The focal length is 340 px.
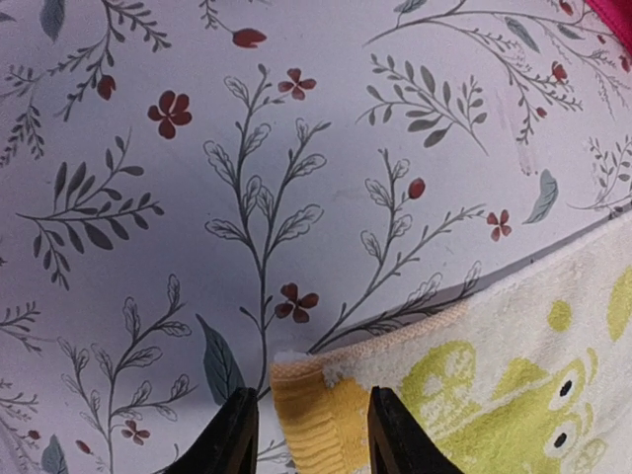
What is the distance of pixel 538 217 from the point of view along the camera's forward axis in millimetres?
120

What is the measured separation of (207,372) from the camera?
0.357 feet

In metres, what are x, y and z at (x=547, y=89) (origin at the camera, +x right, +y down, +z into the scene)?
(0.108, -0.066, 0.120)

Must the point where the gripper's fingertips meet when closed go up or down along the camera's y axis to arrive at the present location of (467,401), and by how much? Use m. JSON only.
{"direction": "down", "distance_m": 0.018}

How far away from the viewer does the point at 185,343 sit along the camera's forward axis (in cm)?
10.8

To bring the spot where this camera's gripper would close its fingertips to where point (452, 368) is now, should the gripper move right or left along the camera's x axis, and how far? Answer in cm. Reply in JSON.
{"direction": "right", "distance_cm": 5.4}

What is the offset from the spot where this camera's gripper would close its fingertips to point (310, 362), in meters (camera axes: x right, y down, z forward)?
(-0.001, -0.007, 0.016)

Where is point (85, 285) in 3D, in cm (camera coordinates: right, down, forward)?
(-8.4, 2.0, 10.4)

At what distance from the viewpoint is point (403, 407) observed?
0.078 meters

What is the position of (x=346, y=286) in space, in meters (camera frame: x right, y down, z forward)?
(0.011, 0.019, 0.113)

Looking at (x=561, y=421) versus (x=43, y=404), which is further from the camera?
(x=561, y=421)

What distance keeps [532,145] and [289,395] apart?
0.455 feet

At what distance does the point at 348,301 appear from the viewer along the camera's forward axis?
0.113 m

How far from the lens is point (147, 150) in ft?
0.346

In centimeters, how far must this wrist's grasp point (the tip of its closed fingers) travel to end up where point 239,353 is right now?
3.2

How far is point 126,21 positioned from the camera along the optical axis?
10.3 cm

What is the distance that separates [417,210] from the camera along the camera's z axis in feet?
0.376

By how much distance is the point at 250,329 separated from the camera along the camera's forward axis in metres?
0.110

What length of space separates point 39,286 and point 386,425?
0.133 meters

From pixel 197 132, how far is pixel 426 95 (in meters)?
0.084

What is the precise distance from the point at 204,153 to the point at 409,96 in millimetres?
76

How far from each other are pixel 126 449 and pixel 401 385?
0.116 metres

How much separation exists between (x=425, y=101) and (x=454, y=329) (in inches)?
3.37
